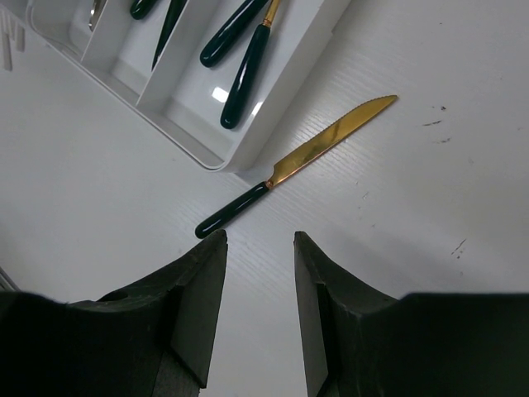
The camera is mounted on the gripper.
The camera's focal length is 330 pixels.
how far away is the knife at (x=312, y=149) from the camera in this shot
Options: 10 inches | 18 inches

10 inches

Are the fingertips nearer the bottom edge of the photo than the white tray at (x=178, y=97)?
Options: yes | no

yes

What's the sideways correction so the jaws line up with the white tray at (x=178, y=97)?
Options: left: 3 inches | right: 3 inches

left: 3 inches

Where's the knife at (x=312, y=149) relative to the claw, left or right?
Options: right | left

right

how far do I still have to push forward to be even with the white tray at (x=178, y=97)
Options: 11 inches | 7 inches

7 inches

